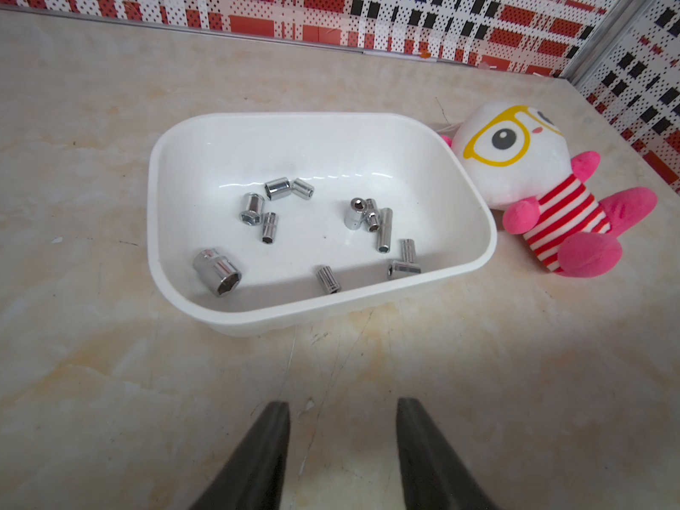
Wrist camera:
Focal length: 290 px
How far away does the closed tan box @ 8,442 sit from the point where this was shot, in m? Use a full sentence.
The camera can't see the closed tan box from here.

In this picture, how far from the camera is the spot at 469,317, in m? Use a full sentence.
By my estimate, the spot at 469,317 is 0.261m from the camera.

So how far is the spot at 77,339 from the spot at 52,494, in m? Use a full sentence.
Between the spot at 77,339 and the spot at 52,494, the distance is 0.079m.

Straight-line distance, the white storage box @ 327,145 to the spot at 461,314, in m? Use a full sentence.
As the crow flies, the white storage box @ 327,145 to the spot at 461,314 is 0.195m.

